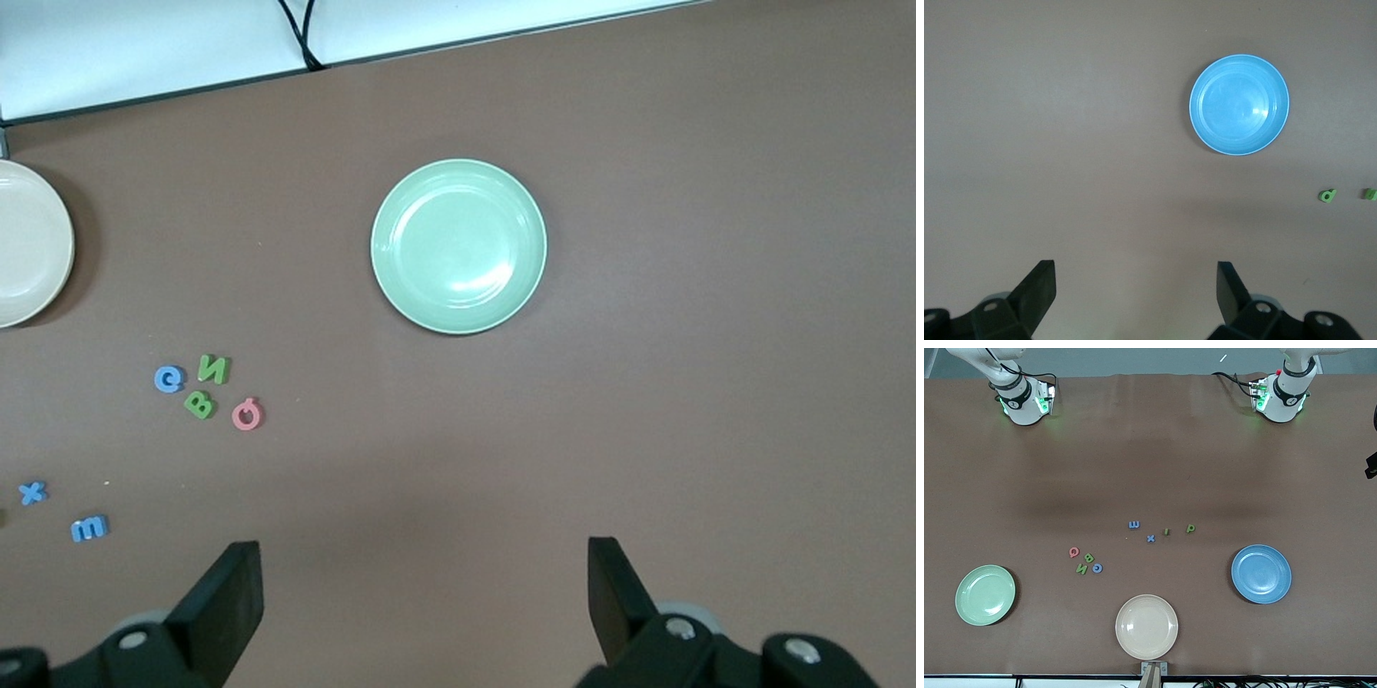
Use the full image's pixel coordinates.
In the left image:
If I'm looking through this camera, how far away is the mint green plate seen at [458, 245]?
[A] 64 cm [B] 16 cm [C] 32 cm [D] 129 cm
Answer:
[A] 64 cm
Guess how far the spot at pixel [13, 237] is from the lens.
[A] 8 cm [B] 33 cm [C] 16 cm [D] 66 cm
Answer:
[D] 66 cm
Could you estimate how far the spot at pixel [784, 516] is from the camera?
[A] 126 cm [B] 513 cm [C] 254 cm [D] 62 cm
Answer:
[D] 62 cm
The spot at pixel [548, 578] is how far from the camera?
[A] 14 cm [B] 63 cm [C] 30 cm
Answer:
[B] 63 cm
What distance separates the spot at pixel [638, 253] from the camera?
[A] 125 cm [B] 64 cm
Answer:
[B] 64 cm
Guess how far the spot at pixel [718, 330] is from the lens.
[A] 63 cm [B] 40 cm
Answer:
[A] 63 cm
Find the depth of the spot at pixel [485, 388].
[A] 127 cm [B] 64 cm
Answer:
[B] 64 cm
